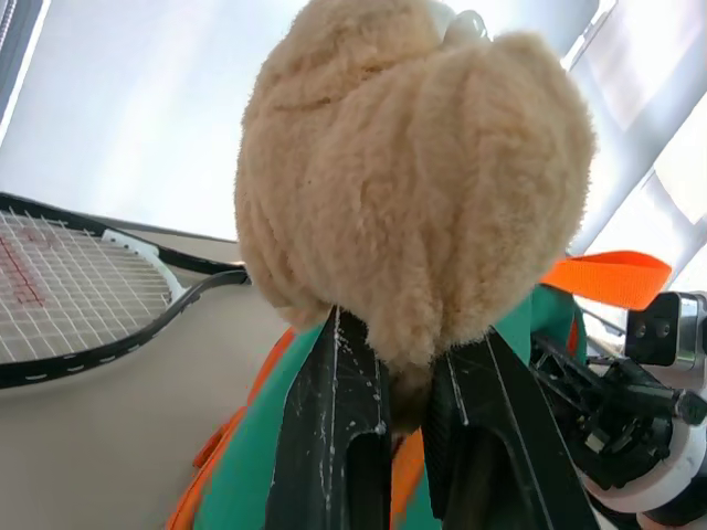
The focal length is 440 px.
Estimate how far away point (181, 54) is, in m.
0.710
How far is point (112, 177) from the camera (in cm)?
74.6
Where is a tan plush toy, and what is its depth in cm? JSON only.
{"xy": [418, 149], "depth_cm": 6.0}
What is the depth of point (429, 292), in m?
0.062
